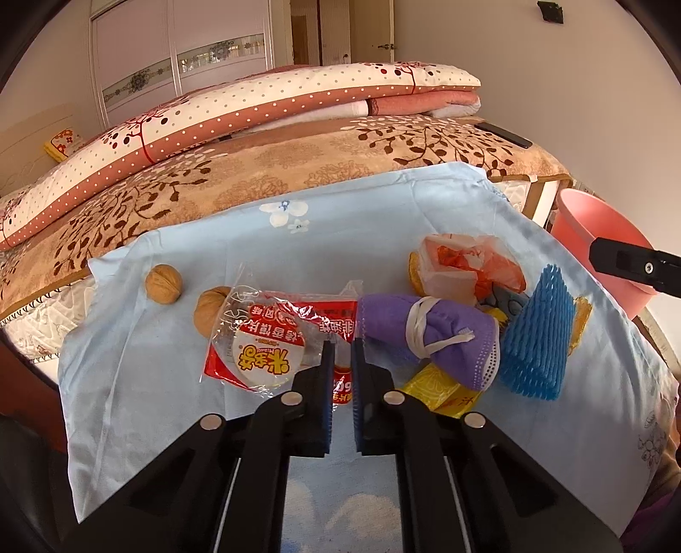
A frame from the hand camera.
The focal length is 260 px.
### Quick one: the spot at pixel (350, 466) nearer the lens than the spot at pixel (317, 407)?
no

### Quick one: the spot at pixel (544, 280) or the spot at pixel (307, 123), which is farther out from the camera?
the spot at pixel (307, 123)

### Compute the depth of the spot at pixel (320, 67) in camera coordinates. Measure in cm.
43.5 cm

